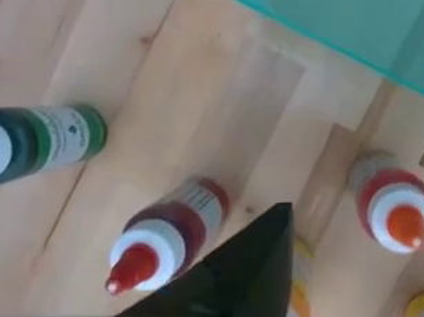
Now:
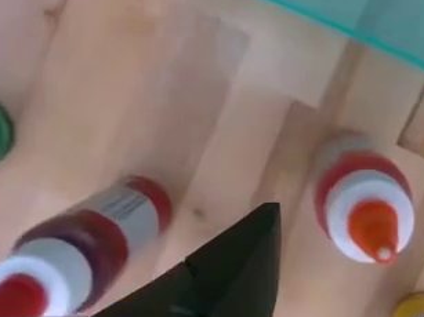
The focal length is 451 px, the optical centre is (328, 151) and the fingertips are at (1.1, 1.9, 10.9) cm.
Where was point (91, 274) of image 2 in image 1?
[185, 249]
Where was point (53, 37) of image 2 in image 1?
[145, 60]
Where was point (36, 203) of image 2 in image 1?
[118, 193]
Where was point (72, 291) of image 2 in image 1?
[175, 259]
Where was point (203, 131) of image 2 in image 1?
[260, 144]
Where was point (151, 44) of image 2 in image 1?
[223, 71]
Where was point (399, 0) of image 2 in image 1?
out of view
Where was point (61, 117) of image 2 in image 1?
[145, 125]
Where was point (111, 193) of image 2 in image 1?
[190, 189]
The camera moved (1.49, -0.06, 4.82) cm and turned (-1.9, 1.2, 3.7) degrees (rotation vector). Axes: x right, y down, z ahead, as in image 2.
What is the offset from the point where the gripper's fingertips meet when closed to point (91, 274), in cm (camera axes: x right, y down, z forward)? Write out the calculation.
In image 1: (185, 249)
Lens distortion: small
Without the rotation = (185, 249) rotated by (1.9, -1.2, -3.7) degrees = (182, 243)
Shift in x = 182 - 91 = 91 px
Pixels from centre = 182 - 328 = -146 px
Depth = (focal length · move right - pixels from centre · move ahead) / shift = (451 · 1.49 - (-146) · 4.82) / 91 = (671.99 - (-703.72)) / 91 = 1375.71 / 91 = 15.1 cm
Right of the camera = (x - centre x) · depth / focal length = (91 - 328) · 15.1 / 451 = -7.9 cm
Down from the camera = (y - centre y) · depth / focal length = (274 - 151) · 15.1 / 451 = 4.1 cm
Offset = (right, down, depth) - fingertips = (-7.9, 4.1, 15.1) - (1.1, 1.9, 10.9) = (-9.0, 2.2, 4.2) cm
Between the fingers? no
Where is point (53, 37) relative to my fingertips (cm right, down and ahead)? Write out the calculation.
In image 1: (145, 60)
Lens distortion: small
Without the rotation = (145, 60) rotated by (1.9, -1.2, -3.7) degrees = (127, 56)
Shift in x = 127 - 53 = 74 px
Pixels from centre = 127 - 328 = -201 px
Depth = (focal length · move right - pixels from centre · move ahead) / shift = (451 · 1.49 - (-201) · 4.82) / 74 = (671.99 - (-968.82)) / 74 = 1640.81 / 74 = 22.2 cm
Right of the camera ≈ -13.7 cm
Down from the camera ≈ -5.7 cm
Offset = (right, down, depth) - fingertips = (-13.7, -5.7, 22.2) - (1.1, 1.9, 10.9) = (-14.8, -7.6, 11.3) cm
Between the fingers? no
